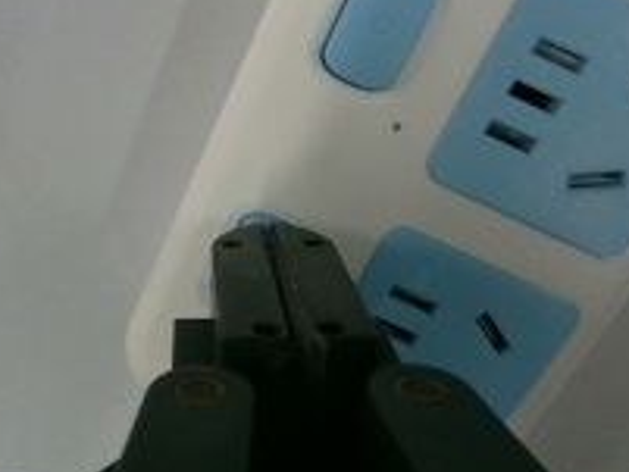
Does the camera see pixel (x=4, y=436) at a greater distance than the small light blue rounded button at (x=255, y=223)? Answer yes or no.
yes
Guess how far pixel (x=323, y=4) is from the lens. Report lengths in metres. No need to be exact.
0.10 metres
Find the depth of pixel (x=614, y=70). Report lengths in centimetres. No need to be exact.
10 centimetres
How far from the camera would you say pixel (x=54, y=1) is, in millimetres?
126 millimetres
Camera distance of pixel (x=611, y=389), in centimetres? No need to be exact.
15 centimetres
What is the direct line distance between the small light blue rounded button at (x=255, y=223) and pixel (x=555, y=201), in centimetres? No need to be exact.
5 centimetres
